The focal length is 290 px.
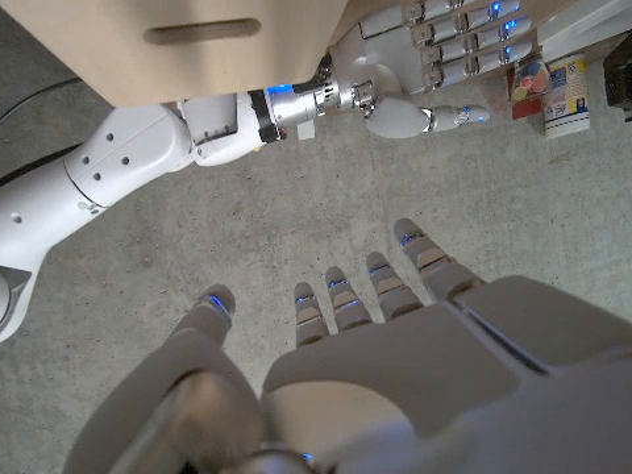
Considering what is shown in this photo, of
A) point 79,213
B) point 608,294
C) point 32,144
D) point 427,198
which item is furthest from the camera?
point 608,294

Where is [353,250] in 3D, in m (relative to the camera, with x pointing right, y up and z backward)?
(0.110, -0.040, -0.894)

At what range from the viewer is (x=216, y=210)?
78.4cm

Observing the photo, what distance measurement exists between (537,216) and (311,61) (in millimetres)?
1169

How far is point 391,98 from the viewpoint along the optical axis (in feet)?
1.115

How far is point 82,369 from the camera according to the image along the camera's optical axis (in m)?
0.711

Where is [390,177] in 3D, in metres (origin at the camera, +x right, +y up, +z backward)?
(0.223, 0.166, -0.920)

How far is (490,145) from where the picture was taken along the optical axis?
3.341ft

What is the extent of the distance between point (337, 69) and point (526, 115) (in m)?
0.918

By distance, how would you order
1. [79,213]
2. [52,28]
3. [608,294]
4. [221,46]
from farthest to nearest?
[608,294] > [79,213] > [221,46] > [52,28]

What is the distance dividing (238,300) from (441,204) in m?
0.693

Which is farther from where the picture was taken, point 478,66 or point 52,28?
point 478,66

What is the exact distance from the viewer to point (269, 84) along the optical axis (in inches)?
9.18

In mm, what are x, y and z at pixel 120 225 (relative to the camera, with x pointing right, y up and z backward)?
(-508, 26, -723)

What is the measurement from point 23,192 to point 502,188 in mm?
1202

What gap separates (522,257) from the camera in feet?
3.519

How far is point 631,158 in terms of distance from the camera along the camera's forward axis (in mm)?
1199

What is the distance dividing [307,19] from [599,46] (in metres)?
1.239

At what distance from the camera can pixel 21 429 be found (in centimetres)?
67.8

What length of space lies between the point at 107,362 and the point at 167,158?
0.687 m

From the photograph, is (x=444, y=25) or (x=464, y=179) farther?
(x=464, y=179)

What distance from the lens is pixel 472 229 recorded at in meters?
1.010

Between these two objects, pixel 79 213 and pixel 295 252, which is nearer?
pixel 79 213
